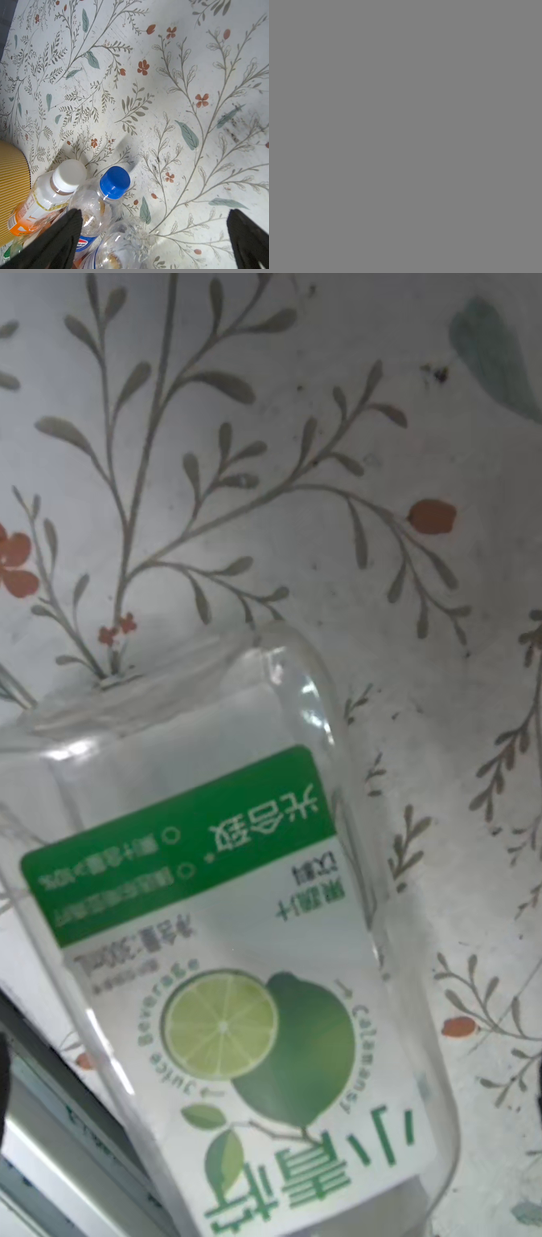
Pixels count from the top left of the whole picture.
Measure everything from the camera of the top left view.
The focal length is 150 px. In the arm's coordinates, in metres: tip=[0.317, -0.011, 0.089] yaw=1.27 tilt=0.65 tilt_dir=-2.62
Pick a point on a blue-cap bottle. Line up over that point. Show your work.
Blue-cap bottle: at (114, 181)
Spot straight below the gripper: (188, 177)
Error right in the picture ~ -0.069 m
Error up in the picture ~ -0.003 m
Picture right, in the arm's axes = (cos(yaw), sin(yaw)) = (cos(1.27), sin(1.27)) = (0.296, 0.955)
Picture up, in the arm's axes = (-sin(yaw), cos(yaw)) = (-0.955, 0.296)
Move = error right * picture right + error up * picture up = -0.069 * (0.296, 0.955) + (-0.003) * (-0.955, 0.296) = (-0.018, -0.067) m
New position = tip + move = (0.317, -0.011) + (-0.018, -0.067) = (0.299, -0.078) m
Distance to move = sqrt((-0.018)**2 + (-0.067)**2) = 0.069 m
Lined up before the move (within 0.02 m)? 0.069 >= 0.02, so no
